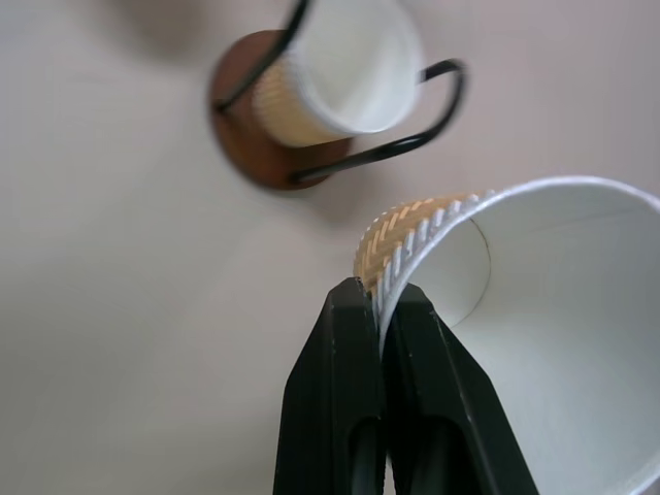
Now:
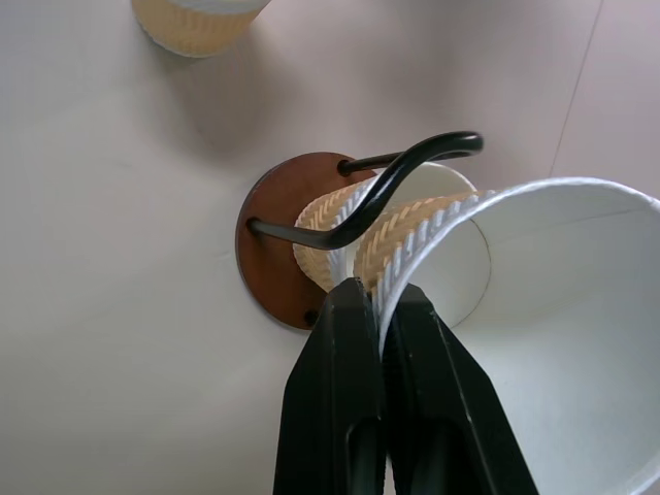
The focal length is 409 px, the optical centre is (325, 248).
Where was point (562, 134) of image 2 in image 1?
out of view
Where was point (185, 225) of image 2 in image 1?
[160, 121]
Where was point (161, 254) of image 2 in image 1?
[148, 151]
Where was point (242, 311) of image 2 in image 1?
[234, 189]
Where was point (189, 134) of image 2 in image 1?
[137, 38]
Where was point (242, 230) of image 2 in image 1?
[211, 113]
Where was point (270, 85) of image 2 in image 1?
out of view
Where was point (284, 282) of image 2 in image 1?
[261, 153]
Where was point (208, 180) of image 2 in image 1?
[168, 77]
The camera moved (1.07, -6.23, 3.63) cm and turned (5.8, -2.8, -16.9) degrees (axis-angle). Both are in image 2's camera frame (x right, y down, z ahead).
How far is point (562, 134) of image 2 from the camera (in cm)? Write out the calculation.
In image 1: out of view, so can't triangulate
Depth by eye ~ 33.9 cm
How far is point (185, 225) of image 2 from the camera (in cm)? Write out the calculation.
In image 1: (160, 121)
Lens distortion: small
With the camera's turn undone = (160, 121) rotated by (-5.8, 2.8, 16.9) degrees = (223, 129)
Parallax in y = 129 - 225 = -96 px
Pixels from centre = 129 - 248 = -119 px
Depth = (focal length * move down - pixels from centre * move ahead) / parallax = (409 * (-6.23) - (-119) * 3.63) / (-96) = (-2548.07 - (-431.97)) / (-96) = -2116.1 / (-96) = 22.0 cm
